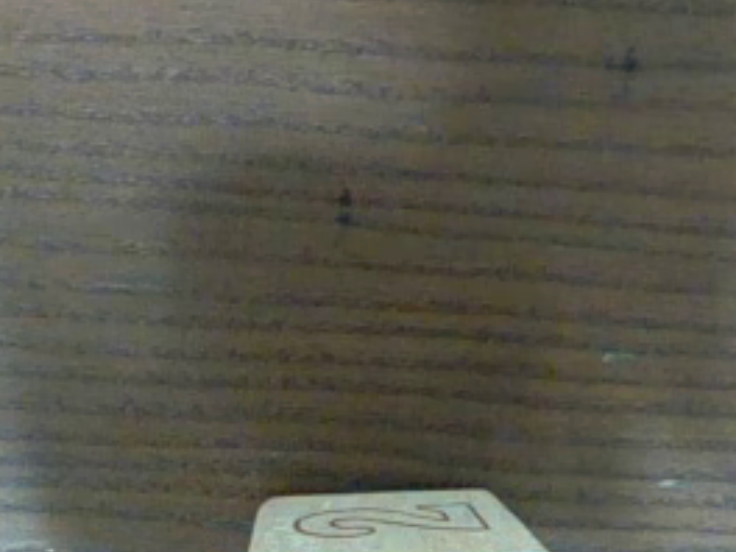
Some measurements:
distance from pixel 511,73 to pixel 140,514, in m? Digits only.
0.071

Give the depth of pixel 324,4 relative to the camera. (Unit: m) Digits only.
0.110

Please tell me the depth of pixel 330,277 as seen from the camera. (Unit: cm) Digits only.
11.1

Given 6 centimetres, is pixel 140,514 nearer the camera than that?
No.

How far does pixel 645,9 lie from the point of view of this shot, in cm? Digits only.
11.1

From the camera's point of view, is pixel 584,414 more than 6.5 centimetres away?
Yes.

